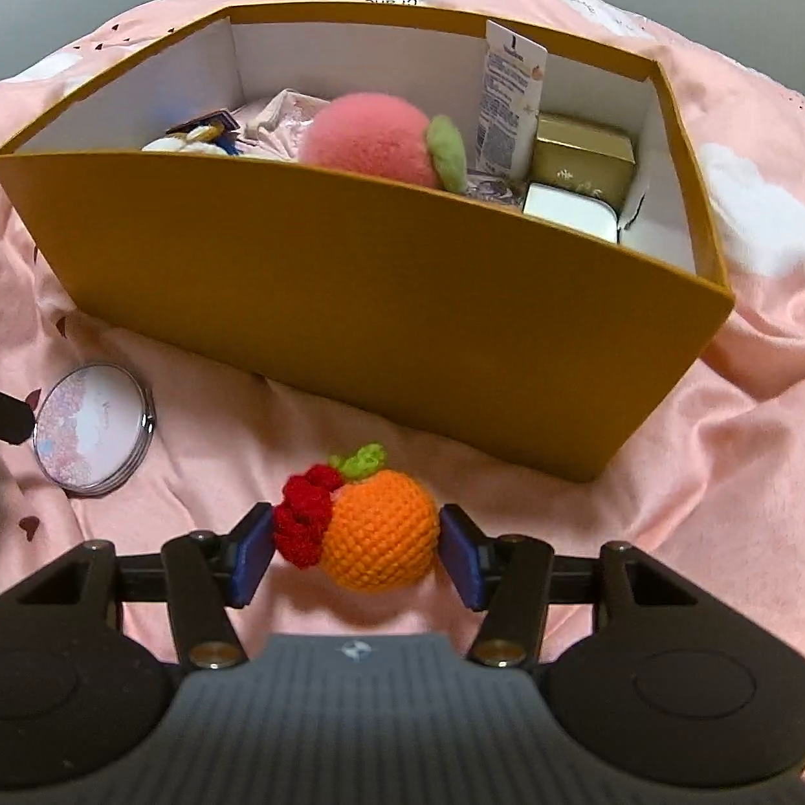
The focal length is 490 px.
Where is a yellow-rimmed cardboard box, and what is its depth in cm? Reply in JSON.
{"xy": [523, 339], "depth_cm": 13.6}
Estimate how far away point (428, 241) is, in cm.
12.1
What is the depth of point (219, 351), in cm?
22.0
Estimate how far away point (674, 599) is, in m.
0.062
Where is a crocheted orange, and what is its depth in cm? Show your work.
Location: (358, 519)
Endpoints: (280, 552), (432, 499)
Apparent size = √((432 - 280)² + (552 - 499)²) = 161 px
Real size ≈ 4.9 cm
Depth = focal length · real size / apparent size = 490 · 4.9 / 161 = 14.9 cm
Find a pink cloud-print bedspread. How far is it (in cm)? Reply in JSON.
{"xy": [753, 482], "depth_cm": 12.3}
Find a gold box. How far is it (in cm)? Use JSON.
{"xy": [584, 158], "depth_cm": 22.8}
